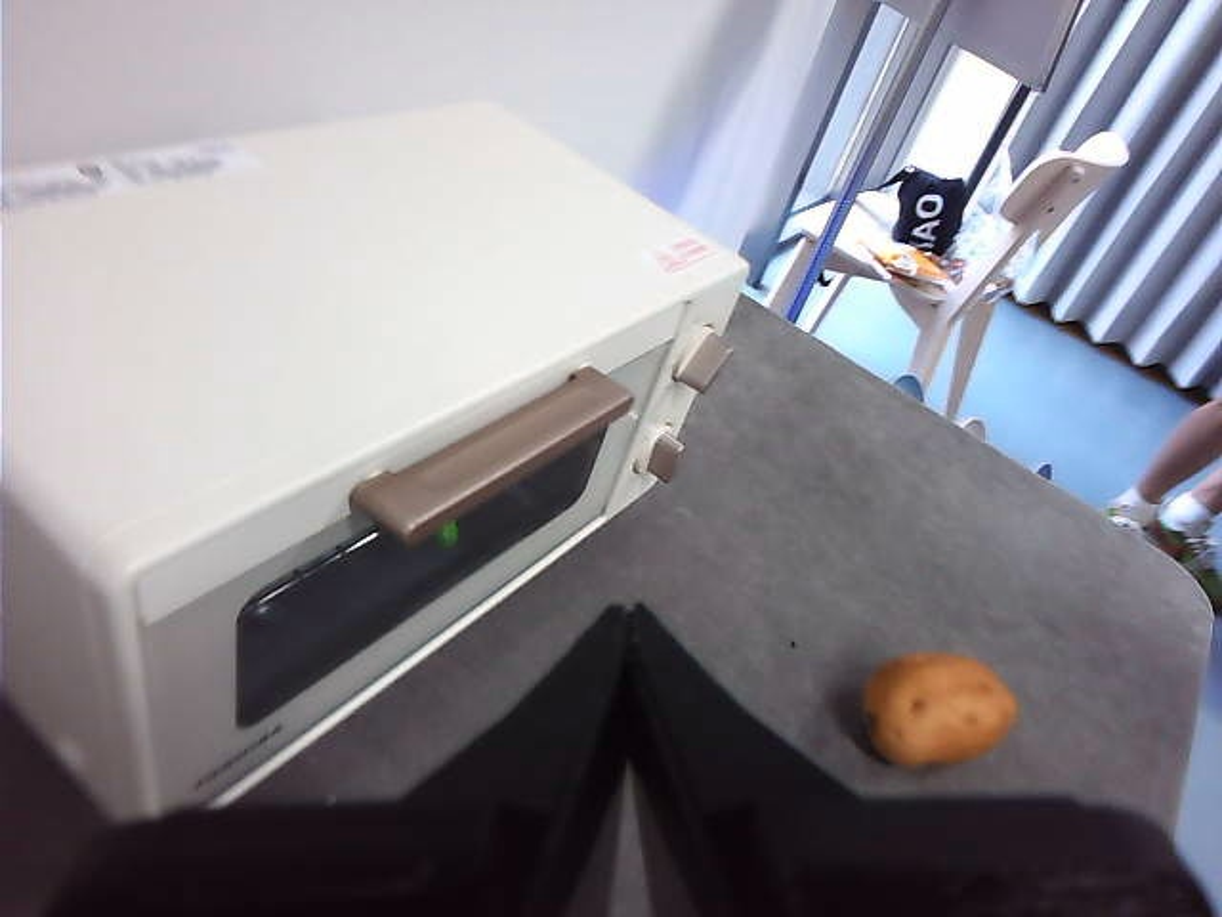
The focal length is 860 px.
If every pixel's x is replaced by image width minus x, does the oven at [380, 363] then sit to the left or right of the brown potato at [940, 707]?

Right

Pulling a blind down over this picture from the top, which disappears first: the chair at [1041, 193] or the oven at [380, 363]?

The chair

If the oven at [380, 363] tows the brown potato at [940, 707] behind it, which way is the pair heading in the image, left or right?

Left

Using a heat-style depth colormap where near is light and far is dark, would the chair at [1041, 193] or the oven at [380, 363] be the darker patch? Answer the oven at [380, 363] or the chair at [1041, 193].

The chair

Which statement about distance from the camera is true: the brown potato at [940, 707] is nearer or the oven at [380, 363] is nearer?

The oven is nearer

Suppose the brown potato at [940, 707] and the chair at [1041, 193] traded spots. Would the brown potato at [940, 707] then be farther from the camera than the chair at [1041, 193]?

Yes

